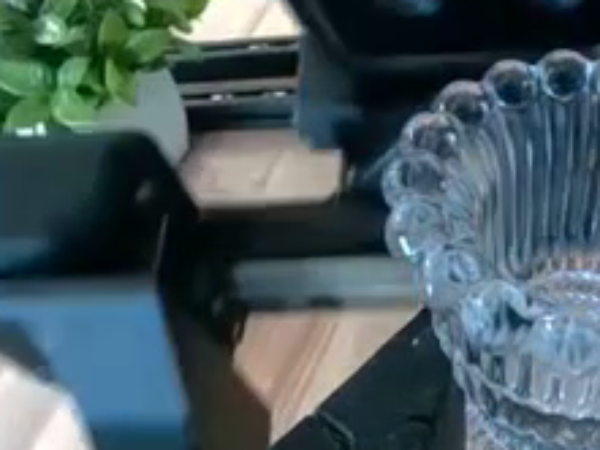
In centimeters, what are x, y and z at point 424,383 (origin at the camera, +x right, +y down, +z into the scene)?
(1.2, 1.5, 8.2)

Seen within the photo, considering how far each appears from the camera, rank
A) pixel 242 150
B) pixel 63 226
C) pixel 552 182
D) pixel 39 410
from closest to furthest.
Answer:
pixel 552 182 → pixel 63 226 → pixel 39 410 → pixel 242 150

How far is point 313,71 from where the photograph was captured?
0.446ft

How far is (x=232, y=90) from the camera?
0.58 metres

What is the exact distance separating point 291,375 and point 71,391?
273 mm

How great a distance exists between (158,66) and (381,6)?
400 millimetres

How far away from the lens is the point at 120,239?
0.446ft

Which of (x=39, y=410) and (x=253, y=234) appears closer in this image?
(x=253, y=234)

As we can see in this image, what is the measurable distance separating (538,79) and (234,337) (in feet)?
0.29

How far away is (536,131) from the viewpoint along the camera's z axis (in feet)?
0.32

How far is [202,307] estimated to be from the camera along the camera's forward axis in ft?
0.49

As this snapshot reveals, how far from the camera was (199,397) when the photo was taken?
14.3 cm

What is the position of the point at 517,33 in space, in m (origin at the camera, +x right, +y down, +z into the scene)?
(0.030, -0.027, 0.118)

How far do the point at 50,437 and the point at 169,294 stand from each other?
1.046ft

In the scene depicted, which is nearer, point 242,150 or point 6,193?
point 6,193

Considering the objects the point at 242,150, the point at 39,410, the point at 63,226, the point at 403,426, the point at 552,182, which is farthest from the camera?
the point at 242,150

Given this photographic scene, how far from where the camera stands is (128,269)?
0.444 feet

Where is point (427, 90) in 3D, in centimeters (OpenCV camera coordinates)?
(2.0, -2.1, 13.4)

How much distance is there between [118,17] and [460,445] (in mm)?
409

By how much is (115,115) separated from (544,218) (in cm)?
41.5

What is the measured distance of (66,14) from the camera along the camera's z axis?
45.3 cm

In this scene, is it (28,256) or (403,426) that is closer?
(403,426)

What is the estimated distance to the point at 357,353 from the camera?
403mm
